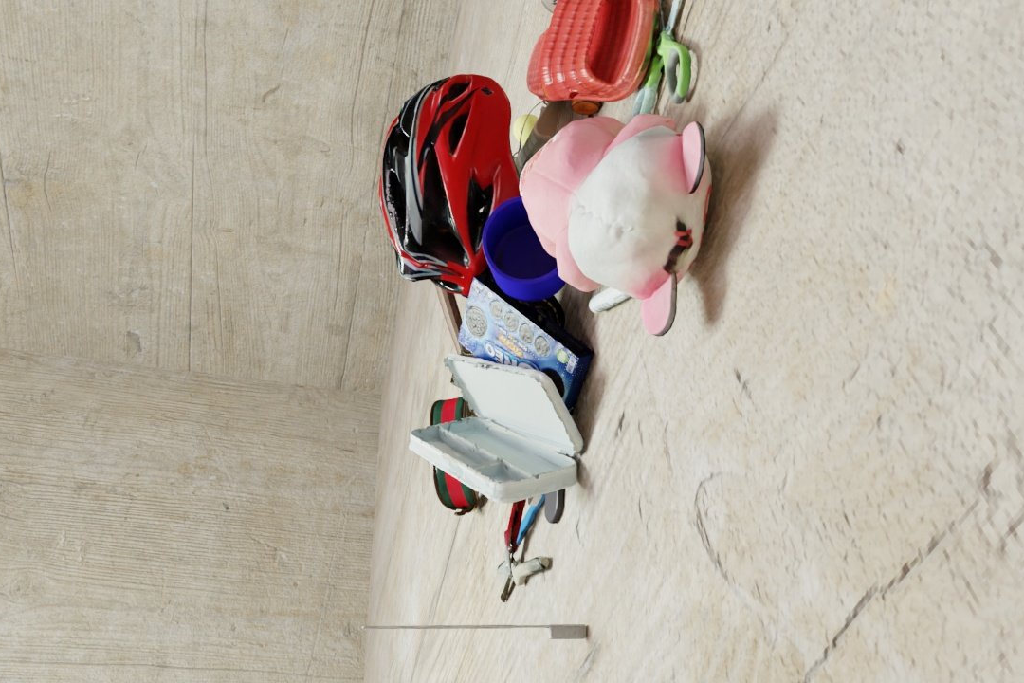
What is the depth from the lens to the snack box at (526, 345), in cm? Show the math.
Edges: (465, 303), (589, 373)
Actual size across the line of sight ≈ 13.8 cm
Size in pixels = √((589 − 465)² + (373 − 303)²) = 142 px
Focal length ≈ 870 px
Distance = focal length × actual size ÷ size in pixels = 870 × 13.8 ÷ 142 = 84.5 cm
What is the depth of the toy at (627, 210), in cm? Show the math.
Edges: (651, 114), (652, 335)
Actual size across the line of sight ≈ 16.0 cm
Size in pixels = √((652 − 651)² + (335 − 114)²) = 221 px
Distance = focal length × actual size ÷ size in pixels = 870 × 16.0 ÷ 221 = 63.0 cm
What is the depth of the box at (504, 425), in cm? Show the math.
Edges: (409, 437), (582, 438)
Actual size across the line of sight ≈ 16.8 cm
Size in pixels = √((582 − 409)² + (438 − 437)²) = 173 px
Distance = focal length × actual size ÷ size in pixels = 870 × 16.8 ÷ 173 = 84.5 cm
